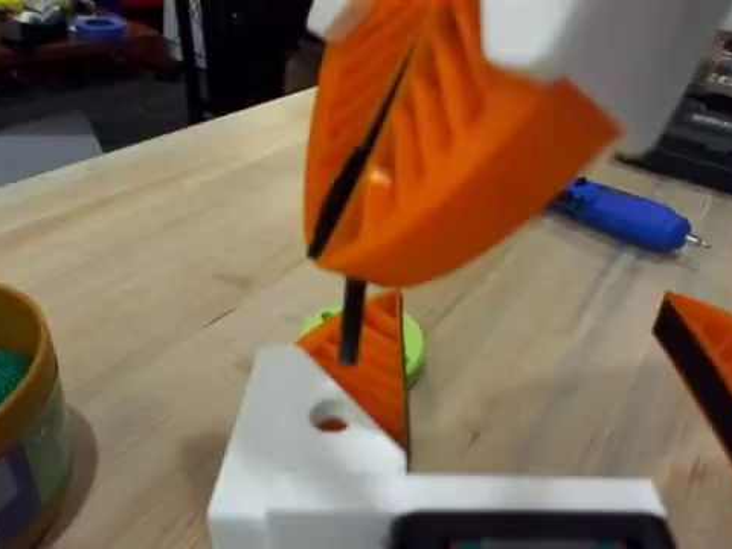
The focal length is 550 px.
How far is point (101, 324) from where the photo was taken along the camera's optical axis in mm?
426

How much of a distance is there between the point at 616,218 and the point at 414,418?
333 mm

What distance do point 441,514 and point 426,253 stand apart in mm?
42

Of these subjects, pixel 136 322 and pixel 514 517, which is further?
pixel 136 322

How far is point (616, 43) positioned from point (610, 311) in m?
0.43

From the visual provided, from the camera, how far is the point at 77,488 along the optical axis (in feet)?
1.04

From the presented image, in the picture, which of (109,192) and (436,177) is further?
(109,192)

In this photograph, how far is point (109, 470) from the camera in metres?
0.33

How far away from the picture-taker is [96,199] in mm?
581

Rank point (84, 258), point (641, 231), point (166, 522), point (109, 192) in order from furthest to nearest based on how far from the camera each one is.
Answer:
point (109, 192) → point (641, 231) → point (84, 258) → point (166, 522)

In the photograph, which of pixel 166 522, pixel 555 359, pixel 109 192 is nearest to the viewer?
pixel 166 522

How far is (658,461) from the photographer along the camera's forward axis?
0.34 metres

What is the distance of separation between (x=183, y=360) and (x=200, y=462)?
90 millimetres

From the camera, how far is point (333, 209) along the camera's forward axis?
110 millimetres

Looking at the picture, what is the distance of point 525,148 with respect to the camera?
0.08 metres

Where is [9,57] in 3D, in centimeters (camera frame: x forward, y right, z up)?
(153.5, -93.5, 57.2)

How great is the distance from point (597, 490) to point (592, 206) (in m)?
0.54

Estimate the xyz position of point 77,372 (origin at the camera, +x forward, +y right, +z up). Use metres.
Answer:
(0.387, -0.193, -0.066)

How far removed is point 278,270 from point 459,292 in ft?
0.53

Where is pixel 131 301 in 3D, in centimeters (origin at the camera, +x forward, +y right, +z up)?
(45.2, -18.4, -2.1)

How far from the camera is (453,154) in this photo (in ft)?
0.28

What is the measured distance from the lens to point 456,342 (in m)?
0.43

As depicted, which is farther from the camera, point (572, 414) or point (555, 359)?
point (555, 359)
